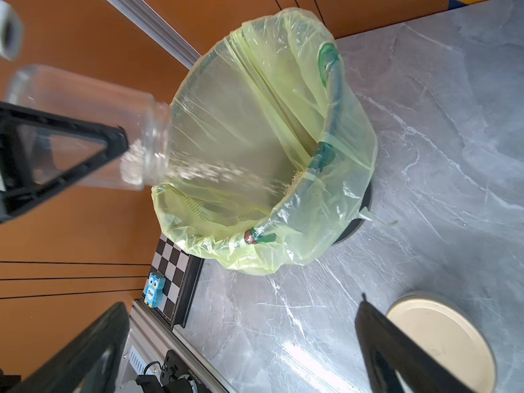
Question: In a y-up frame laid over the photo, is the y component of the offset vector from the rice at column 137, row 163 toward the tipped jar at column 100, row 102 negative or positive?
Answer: Positive

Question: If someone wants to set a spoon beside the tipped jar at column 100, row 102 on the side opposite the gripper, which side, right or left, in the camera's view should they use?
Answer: Left

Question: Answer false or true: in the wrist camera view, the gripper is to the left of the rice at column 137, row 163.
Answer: False

